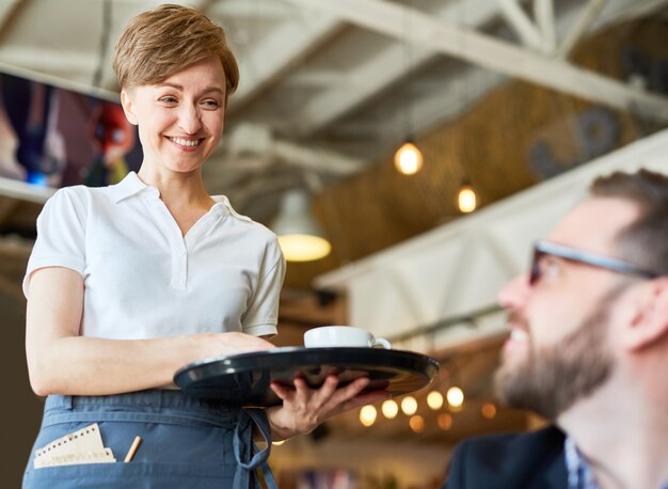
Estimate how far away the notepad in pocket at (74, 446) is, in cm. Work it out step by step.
Edge pixels: (32, 459), (113, 453)
Physical size ≈ 10.4 cm
Size in pixels = √((113 - 32)² + (459 - 453)²) = 81 px
Focal length ≈ 1000 px
Depth = focal length · physical size / size in pixels = 1000 · 10.4 / 81 = 128.4 cm
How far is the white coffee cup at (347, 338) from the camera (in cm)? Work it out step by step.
Edge pixels: (303, 341), (390, 343)
Physical size ≈ 11.3 cm
Size in pixels = √((390 - 303)² + (343 - 341)²) = 87 px
Depth = focal length · physical size / size in pixels = 1000 · 11.3 / 87 = 129.9 cm
